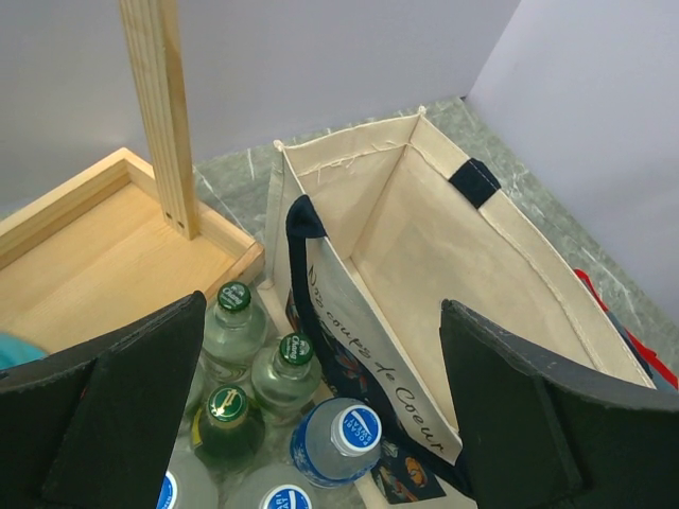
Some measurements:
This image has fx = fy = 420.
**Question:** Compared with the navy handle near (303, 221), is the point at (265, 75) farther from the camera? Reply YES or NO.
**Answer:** YES.

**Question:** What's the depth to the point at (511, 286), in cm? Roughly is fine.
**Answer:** Looks like 37 centimetres.

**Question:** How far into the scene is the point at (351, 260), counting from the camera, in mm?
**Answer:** About 578 millimetres from the camera.

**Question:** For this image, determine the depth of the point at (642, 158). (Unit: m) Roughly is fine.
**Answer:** The point at (642, 158) sits about 0.65 metres away.

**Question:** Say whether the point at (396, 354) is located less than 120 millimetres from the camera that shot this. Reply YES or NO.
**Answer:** NO.

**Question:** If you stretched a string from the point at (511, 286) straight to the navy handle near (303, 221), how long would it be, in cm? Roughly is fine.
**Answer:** About 20 centimetres apart.

